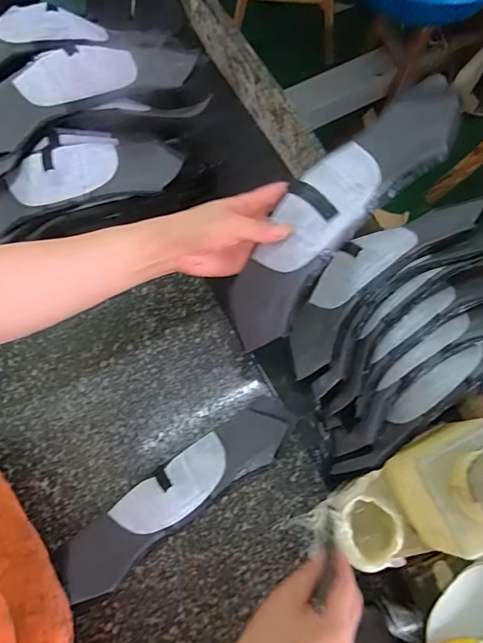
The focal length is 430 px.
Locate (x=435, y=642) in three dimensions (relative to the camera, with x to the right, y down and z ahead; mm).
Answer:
(197, 327, 441)

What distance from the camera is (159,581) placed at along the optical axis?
0.497m

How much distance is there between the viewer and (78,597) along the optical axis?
48.0 centimetres

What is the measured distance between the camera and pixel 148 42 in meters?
0.602

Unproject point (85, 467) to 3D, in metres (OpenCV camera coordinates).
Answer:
(-0.193, 0.180, 0.532)

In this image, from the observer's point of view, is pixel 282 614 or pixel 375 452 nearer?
pixel 282 614

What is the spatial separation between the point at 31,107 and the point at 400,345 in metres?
0.509

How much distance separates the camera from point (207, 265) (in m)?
0.415

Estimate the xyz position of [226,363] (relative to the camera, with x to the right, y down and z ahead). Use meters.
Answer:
(-0.019, 0.055, 0.568)

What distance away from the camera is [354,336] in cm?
49.0

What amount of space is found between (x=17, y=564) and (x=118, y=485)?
0.484 feet

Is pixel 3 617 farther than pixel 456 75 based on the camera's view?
No

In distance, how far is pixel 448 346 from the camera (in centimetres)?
46.9

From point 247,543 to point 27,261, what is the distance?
1.286 feet

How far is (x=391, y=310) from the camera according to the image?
1.544 ft

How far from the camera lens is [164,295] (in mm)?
593

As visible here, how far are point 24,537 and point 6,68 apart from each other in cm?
52.4

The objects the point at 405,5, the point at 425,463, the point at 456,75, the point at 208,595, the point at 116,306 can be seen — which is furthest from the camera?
the point at 456,75

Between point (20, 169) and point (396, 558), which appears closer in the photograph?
point (396, 558)

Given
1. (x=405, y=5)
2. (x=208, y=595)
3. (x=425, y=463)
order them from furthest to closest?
1. (x=405, y=5)
2. (x=208, y=595)
3. (x=425, y=463)

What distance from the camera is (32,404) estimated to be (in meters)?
0.553

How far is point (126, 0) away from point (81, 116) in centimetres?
34.2

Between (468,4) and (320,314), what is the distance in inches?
35.79
